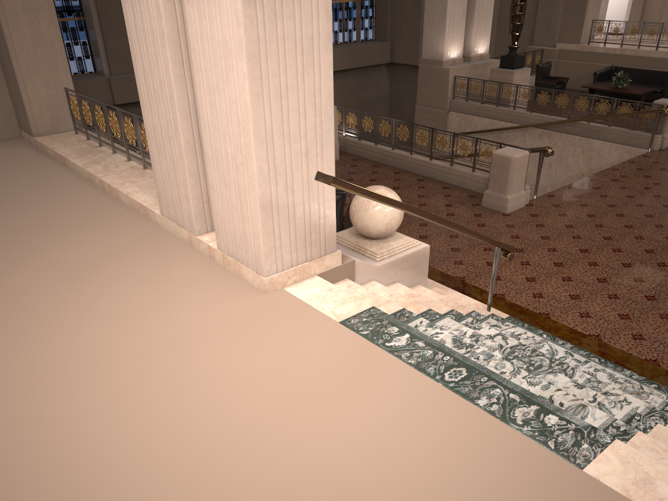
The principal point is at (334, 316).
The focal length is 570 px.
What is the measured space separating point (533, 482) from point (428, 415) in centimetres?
64

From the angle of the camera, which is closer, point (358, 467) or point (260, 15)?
point (358, 467)

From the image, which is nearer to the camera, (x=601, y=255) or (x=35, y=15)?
(x=601, y=255)

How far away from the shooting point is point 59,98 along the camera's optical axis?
8073mm

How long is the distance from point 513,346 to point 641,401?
930 mm

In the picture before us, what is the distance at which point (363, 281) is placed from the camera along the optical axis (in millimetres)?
4958

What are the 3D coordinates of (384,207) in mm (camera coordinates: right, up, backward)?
(448, 969, -5092)

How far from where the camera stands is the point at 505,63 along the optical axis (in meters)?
13.3

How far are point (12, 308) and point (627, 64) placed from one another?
15954mm

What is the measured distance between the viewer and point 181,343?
376cm

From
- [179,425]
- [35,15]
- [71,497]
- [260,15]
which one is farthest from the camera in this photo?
[35,15]

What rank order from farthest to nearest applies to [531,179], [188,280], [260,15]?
[531,179], [188,280], [260,15]

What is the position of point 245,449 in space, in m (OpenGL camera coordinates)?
(-0.45, -0.68, -2.92)

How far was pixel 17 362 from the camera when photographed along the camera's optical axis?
3.61m

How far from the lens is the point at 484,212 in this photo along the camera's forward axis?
8.23 metres

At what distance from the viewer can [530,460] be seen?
2.81 m

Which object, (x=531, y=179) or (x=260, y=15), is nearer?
(x=260, y=15)

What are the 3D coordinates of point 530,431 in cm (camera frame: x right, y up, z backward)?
(102, -60, -299)

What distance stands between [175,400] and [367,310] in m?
1.49

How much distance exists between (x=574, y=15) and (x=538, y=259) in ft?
40.4

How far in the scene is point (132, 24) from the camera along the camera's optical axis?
4486 millimetres

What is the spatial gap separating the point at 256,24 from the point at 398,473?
2710 millimetres

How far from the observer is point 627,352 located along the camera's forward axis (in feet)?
17.2
